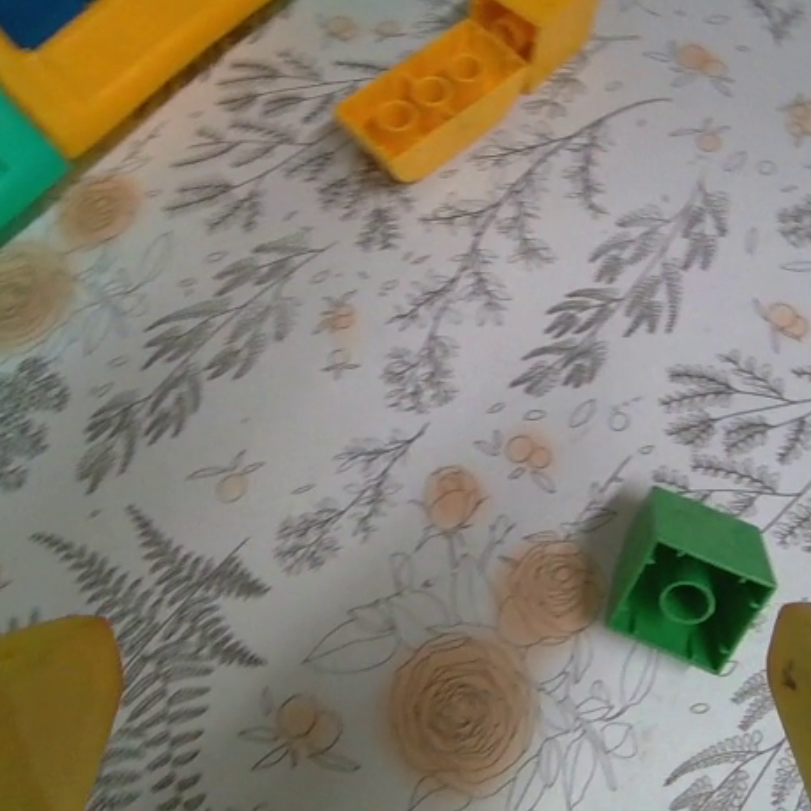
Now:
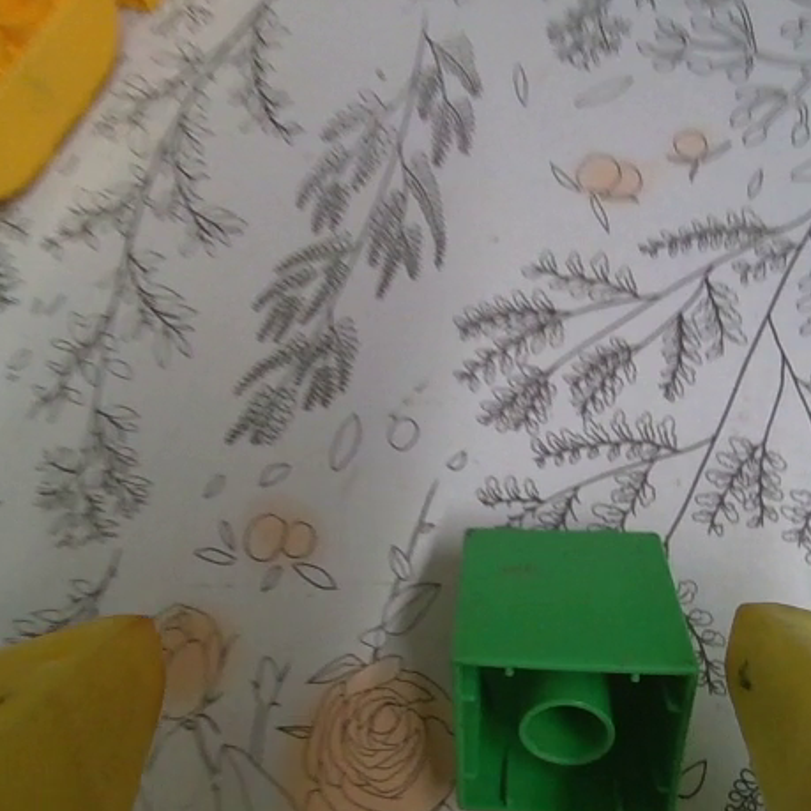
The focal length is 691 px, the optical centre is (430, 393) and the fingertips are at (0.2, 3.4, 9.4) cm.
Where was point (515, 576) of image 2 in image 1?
[682, 516]
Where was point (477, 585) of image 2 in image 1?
[663, 511]
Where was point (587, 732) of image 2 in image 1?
[692, 609]
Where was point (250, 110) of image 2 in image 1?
[575, 185]
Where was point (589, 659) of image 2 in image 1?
[722, 563]
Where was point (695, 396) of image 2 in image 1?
[797, 467]
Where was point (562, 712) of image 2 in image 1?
[686, 592]
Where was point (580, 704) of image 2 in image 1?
[702, 588]
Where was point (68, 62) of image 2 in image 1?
[482, 117]
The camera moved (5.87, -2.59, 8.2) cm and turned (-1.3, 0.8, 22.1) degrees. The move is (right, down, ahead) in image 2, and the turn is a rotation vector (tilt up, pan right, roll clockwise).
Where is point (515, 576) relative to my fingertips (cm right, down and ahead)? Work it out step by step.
Match in image 1: (682, 516)
Lens distortion: small
Corrected for the turn = (682, 516) rotated by (1.3, -0.8, -22.1) degrees = (695, 399)
Shift in x = 695 - 515 = 180 px
Pixels from centre = 695 - 430 = 265 px
Depth = (focal length * move right - pixels from centre * move ahead) / shift = (691 * 5.87 - 265 * 8.2) / 180 = (4056.17 - 2173) / 180 = 1883.17 / 180 = 10.5 cm
Right of the camera = (x - centre x) * depth / focal length = (515 - 430) * 10.5 / 691 = 1.3 cm
Down from the camera = (y - centre y) * depth / focal length = (576 - 393) * 10.5 / 691 = 2.8 cm
From the fingertips = (right, down, depth) - fingertips = (1.3, 2.8, 10.5) - (0.2, 3.4, 9.4) = (1.1, -0.6, 1.1) cm
If I closed now, would that point be between the fingertips? maybe
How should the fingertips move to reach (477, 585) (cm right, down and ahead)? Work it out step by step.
Match in image 1: (663, 511)
Lens distortion: small
Corrected for the turn = (663, 511) rotated by (1.3, -0.8, -22.1) degrees = (676, 401)
Shift in x = 676 - 477 = 199 px
Pixels from centre = 676 - 430 = 246 px
Depth = (focal length * move right - pixels from centre * move ahead) / shift = (691 * 5.87 - 246 * 8.2) / 199 = (4056.17 - 2017.2) / 199 = 2038.97 / 199 = 10.2 cm
Right of the camera = (x - centre x) * depth / focal length = (477 - 430) * 10.2 / 691 = 0.7 cm
Down from the camera = (y - centre y) * depth / focal length = (585 - 393) * 10.2 / 691 = 2.8 cm
From the fingertips = (right, down, depth) - fingertips = (0.7, 2.8, 10.2) - (0.2, 3.4, 9.4) = (0.5, -0.6, 0.8) cm
If I closed now, would that point be between the fingertips? maybe
